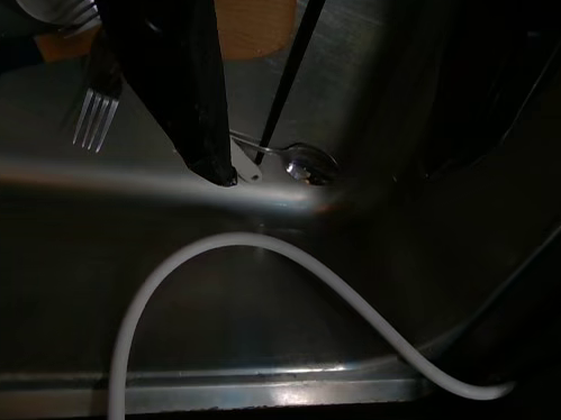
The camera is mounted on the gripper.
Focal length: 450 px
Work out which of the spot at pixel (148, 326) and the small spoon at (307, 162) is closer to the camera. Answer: spot at pixel (148, 326)
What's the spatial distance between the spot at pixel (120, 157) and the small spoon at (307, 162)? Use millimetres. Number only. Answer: 172
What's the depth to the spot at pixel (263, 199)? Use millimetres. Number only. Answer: 441
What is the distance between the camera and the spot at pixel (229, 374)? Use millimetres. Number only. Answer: 323
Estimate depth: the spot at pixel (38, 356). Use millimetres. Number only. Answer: 291
